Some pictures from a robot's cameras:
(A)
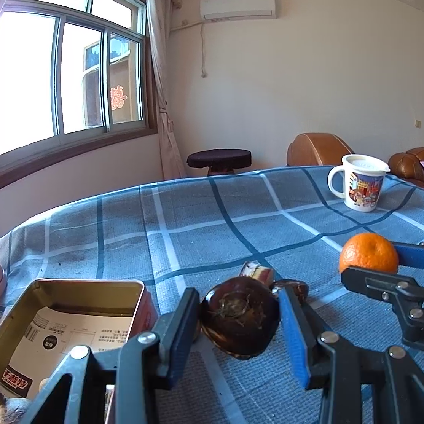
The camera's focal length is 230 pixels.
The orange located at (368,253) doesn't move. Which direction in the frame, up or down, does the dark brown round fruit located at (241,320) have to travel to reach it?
Up.

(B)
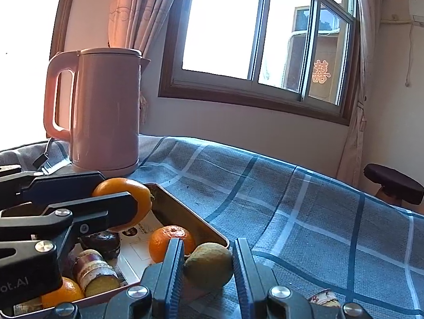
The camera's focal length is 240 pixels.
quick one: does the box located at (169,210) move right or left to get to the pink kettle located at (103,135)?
Left.

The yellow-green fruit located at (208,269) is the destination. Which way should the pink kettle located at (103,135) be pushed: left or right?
Right.

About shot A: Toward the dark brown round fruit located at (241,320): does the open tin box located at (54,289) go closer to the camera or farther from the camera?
Closer.

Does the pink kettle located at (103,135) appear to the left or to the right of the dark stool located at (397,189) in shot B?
Left.

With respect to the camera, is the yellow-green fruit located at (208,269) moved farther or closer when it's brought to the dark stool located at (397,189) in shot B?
Farther.

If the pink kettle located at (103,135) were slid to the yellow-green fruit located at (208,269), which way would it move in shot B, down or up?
Down.

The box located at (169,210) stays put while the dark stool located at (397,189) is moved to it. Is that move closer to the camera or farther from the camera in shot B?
Closer.

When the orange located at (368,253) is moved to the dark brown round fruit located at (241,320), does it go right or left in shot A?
Left.

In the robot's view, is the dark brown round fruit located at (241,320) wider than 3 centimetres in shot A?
Yes.

